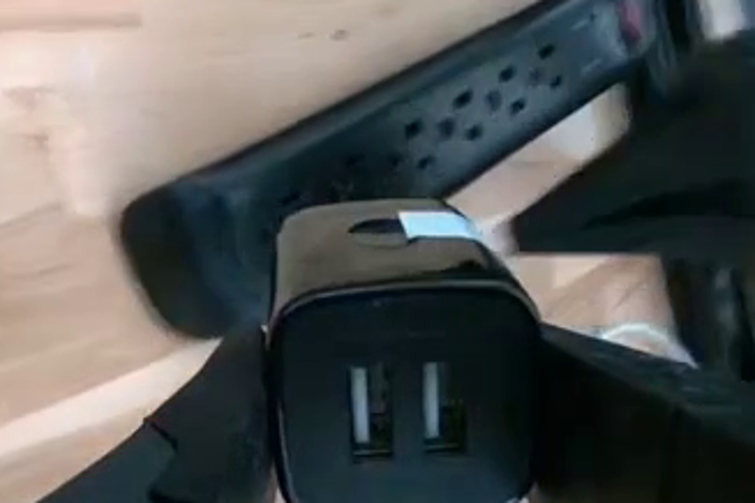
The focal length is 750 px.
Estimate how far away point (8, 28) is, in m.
0.211
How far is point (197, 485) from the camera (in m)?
0.061
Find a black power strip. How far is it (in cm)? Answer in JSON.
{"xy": [391, 155], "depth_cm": 26.3}
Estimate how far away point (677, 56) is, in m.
0.409
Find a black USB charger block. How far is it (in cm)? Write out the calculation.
Location: (395, 388)
Edges: (268, 367), (531, 358)
Apparent span = √((531 - 268)² + (367 - 358)²) = 263 px
Actual span ≈ 3.2 cm
Distance from the camera = focal length × actual span / apparent span = 750 × 3.2 / 263 = 9.1 cm
